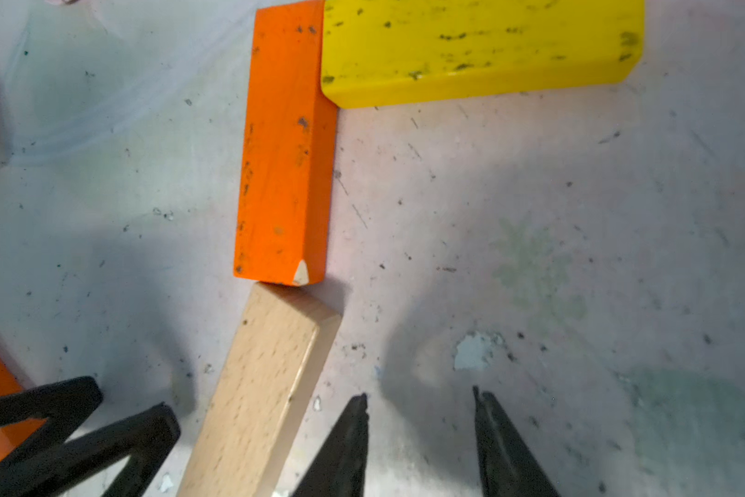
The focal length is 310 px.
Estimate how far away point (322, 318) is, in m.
0.104
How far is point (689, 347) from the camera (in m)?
0.082
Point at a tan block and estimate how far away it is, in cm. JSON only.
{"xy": [265, 389], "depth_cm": 10.5}
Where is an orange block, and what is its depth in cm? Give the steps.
Location: (283, 144)
Opposite edges: (244, 137), (335, 144)
Apparent size = √((335 − 244)² + (144 − 137)²) = 91 px
True size ≈ 3.1 cm
Distance from the camera = focal length × true size ÷ apparent size = 310 × 3.1 ÷ 91 = 10.6 cm
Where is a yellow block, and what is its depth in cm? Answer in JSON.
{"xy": [480, 25], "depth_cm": 8.7}
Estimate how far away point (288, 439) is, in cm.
11.2
